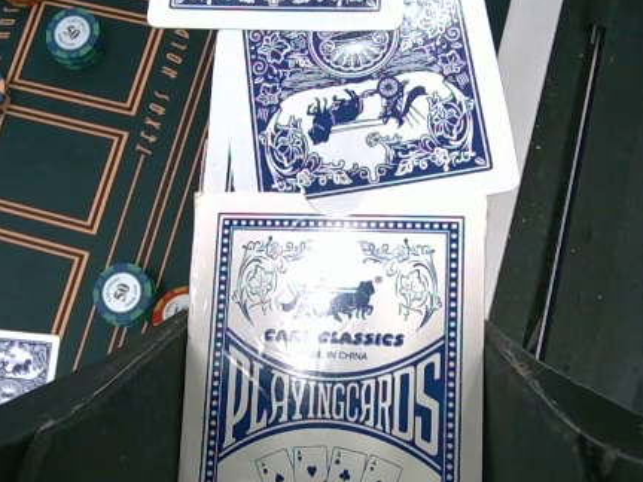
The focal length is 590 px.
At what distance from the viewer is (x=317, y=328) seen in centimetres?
12.7

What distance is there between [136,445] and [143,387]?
0.050ft

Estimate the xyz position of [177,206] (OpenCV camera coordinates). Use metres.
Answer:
(-0.101, -0.024, 0.423)

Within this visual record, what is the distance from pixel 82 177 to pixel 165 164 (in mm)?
63

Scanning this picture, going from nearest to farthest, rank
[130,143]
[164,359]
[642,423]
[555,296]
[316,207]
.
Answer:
[642,423] → [164,359] → [316,207] → [555,296] → [130,143]

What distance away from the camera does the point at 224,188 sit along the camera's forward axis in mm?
137

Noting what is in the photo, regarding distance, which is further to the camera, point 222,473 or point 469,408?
point 222,473

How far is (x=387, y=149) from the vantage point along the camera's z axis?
0.433 feet

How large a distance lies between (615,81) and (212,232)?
0.377m

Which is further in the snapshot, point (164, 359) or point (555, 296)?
point (555, 296)

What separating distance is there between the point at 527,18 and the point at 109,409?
1.393ft

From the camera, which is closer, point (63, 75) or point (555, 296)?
point (555, 296)

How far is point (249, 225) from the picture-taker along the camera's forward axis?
0.434ft

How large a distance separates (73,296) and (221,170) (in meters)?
0.323

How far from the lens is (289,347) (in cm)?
12.7

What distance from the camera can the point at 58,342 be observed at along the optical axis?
0.413 m

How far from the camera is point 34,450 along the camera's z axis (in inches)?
2.68

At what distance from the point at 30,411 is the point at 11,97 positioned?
0.437 m

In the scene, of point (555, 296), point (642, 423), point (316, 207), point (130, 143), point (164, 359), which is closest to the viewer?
point (642, 423)

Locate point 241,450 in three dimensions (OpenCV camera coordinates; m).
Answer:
(-0.017, 0.044, 0.124)

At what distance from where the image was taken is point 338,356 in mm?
125

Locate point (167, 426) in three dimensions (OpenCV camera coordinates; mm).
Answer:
(-25, 30, 94)

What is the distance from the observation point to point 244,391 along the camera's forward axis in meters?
0.126
